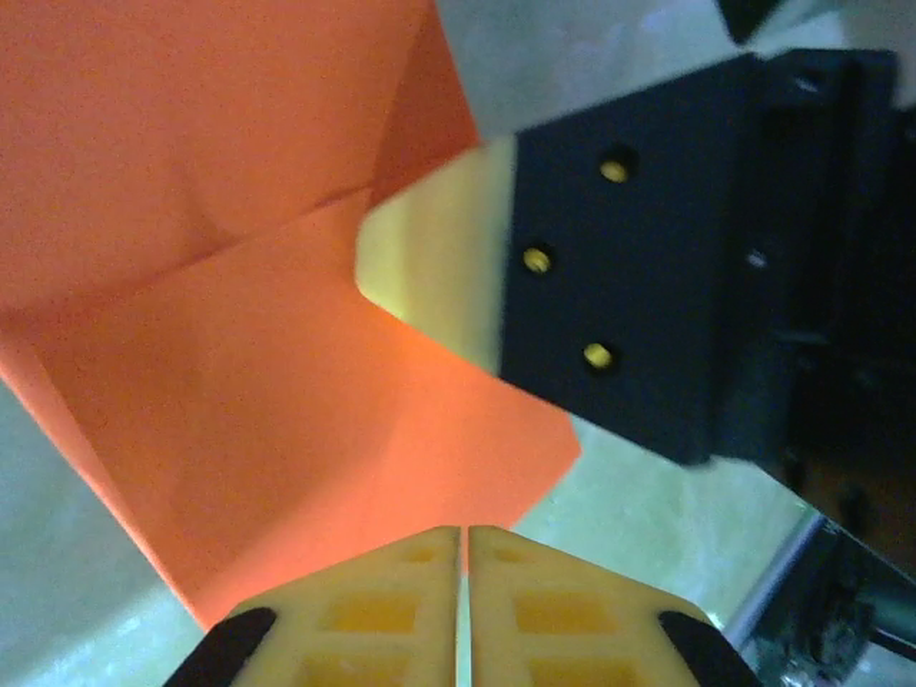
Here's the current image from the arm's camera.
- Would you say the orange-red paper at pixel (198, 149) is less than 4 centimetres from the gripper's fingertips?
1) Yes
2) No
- 2
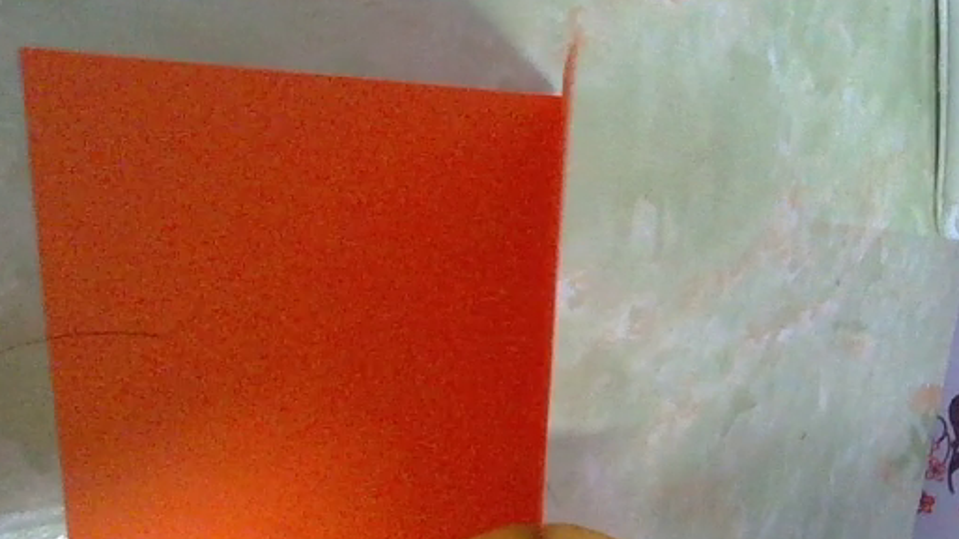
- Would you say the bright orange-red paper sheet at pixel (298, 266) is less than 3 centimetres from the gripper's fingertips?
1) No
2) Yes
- 1
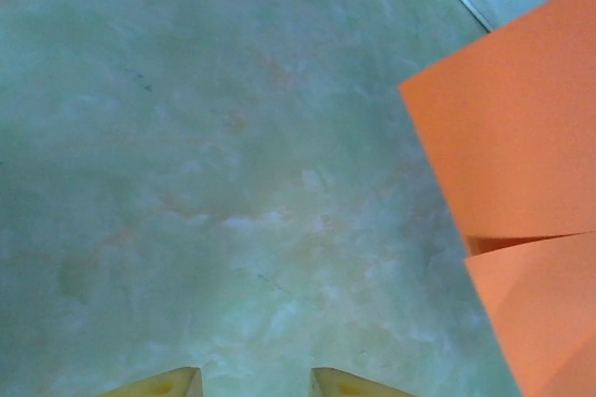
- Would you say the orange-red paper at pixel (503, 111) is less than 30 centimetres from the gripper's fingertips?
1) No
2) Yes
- 2
